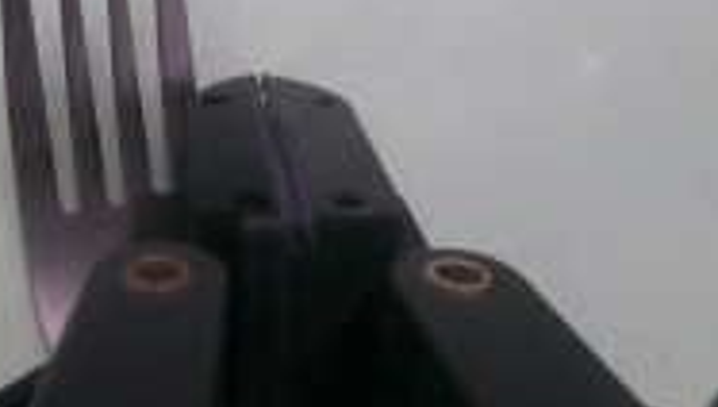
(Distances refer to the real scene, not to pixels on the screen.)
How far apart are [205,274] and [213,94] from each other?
0.030 m

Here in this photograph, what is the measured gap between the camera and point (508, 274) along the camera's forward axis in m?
0.084

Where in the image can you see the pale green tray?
[635, 1]

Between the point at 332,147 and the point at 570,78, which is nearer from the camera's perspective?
the point at 332,147

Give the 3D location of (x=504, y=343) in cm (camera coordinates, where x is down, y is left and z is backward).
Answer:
(1.2, -1.2, -7.4)

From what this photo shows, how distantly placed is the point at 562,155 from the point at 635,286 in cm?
2.1

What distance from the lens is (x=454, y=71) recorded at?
0.401 ft

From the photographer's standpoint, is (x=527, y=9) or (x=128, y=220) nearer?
(x=128, y=220)

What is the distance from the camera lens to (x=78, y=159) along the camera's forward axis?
94mm

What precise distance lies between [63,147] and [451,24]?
58 millimetres

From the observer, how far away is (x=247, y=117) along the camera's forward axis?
9.6 centimetres

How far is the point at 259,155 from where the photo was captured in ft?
0.293

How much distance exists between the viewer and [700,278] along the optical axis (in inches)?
5.12

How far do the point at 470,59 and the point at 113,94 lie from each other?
52mm

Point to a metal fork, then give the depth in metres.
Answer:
[78, 236], 0.092 metres

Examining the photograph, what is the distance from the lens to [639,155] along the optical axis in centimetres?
13.0

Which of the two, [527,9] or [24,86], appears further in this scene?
[527,9]

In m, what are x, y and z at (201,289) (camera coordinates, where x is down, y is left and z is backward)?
(0.008, 0.014, -0.075)

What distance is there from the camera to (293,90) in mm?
109
